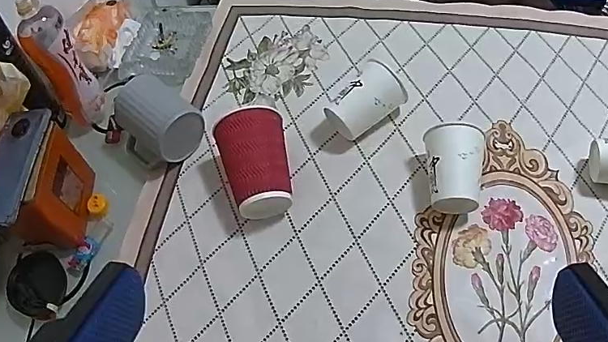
**Question:** Wedging a spacer between the red cup near (249, 135) and the white cup near (456, 146), should it be placed just right or left of the red cup near (249, 135) in the image? Format: JSON
**Answer:** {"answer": "right"}

**Question:** Imagine looking back at the camera from the far side of the scene. Would the white cup near (456, 146) be on your right or left compared to the red cup near (249, 135)? Format: JSON
**Answer:** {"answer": "left"}

